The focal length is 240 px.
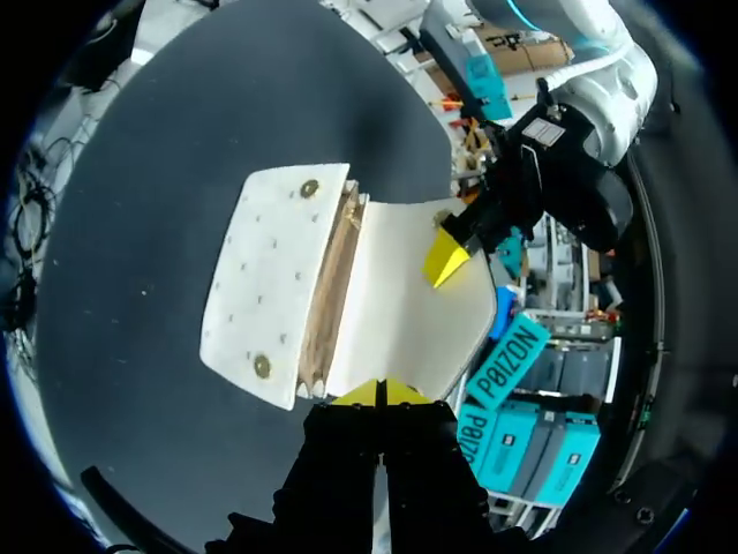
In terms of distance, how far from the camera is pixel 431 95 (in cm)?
207.0

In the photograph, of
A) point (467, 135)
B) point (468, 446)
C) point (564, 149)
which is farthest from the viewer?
point (467, 135)

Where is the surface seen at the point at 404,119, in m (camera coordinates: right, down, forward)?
(0.050, -0.379, 0.459)

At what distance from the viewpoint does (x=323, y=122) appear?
30.1 cm

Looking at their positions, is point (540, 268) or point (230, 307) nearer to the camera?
point (230, 307)

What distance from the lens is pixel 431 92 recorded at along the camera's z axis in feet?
6.82

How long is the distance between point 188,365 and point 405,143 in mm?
543

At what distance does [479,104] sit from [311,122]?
1.19 meters

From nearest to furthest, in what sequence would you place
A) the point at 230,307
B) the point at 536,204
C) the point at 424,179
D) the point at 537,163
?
1. the point at 537,163
2. the point at 536,204
3. the point at 230,307
4. the point at 424,179

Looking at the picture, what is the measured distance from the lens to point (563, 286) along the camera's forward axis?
78.16 inches

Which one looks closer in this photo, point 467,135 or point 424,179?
point 424,179

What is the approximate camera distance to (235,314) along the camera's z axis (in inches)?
7.59

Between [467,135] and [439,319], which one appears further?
[467,135]

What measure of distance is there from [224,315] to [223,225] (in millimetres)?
97

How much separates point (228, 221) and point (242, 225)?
0.03m

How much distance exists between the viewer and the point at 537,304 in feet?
6.96

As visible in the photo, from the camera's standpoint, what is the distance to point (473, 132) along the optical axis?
2.76 m

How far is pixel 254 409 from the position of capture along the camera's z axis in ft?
0.80

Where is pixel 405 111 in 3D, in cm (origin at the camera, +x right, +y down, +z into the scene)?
(5.4, -40.9, 46.2)

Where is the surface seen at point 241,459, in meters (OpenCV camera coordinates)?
(-0.183, 0.226, 0.219)

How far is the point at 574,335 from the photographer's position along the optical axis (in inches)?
85.41

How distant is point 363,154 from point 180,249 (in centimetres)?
31.9

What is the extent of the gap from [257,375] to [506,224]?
0.24 meters
